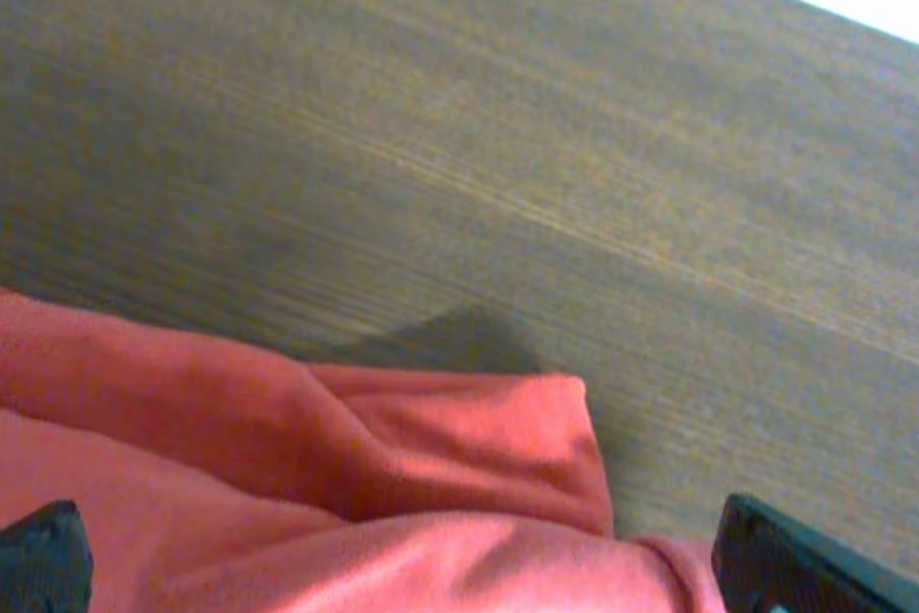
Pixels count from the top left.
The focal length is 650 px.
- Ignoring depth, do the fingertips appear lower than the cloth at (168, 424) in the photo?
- yes
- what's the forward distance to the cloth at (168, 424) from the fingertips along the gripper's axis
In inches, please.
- 2.7in
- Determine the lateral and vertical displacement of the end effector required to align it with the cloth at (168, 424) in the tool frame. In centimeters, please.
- 6.2cm left / 3.1cm down
